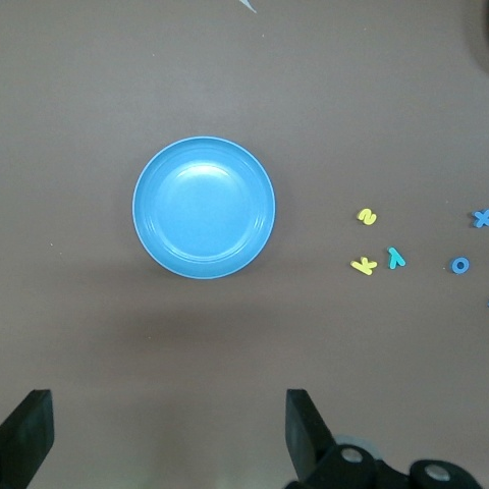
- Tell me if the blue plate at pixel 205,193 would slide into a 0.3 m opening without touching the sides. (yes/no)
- yes
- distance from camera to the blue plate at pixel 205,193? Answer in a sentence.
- The distance between the lens and the blue plate at pixel 205,193 is 0.558 m.
